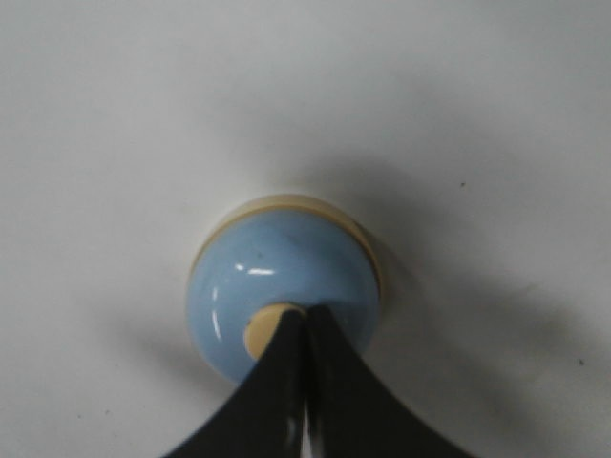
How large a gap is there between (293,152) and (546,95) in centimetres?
8.1

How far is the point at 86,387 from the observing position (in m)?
0.17

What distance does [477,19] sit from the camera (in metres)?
0.14

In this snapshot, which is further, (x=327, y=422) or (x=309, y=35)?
(x=309, y=35)

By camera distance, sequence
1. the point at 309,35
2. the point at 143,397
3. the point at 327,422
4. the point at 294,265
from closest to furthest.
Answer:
the point at 327,422 → the point at 294,265 → the point at 309,35 → the point at 143,397

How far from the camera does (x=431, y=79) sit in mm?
148

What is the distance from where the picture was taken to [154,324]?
0.17 m

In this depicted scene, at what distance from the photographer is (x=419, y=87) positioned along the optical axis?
0.15 meters

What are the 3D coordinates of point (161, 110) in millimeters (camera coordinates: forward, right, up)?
(151, -45, 34)

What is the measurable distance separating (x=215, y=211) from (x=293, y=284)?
47mm

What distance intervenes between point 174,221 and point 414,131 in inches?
3.32

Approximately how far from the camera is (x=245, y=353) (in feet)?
0.42

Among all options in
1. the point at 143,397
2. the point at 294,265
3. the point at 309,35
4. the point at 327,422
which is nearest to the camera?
the point at 327,422

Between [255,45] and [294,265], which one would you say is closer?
[294,265]

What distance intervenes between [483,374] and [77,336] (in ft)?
0.47

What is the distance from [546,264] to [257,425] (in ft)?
0.42

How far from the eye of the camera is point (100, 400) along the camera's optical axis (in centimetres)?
17.0

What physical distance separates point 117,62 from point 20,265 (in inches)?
2.98

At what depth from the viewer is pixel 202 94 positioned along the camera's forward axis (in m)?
0.15

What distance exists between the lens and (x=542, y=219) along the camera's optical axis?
0.515 feet

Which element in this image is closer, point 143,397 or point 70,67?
point 70,67

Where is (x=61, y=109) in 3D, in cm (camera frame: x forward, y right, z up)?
(15.1, -7.7, 3.5)

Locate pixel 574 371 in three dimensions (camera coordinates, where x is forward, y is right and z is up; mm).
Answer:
(168, 96, -55)
